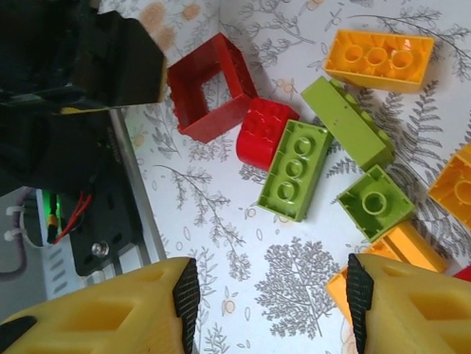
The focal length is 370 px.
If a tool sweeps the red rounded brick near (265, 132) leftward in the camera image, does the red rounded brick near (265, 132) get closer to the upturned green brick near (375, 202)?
no
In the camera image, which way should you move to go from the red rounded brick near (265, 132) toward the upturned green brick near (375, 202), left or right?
right
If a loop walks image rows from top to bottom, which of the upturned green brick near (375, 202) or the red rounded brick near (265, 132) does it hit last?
the upturned green brick
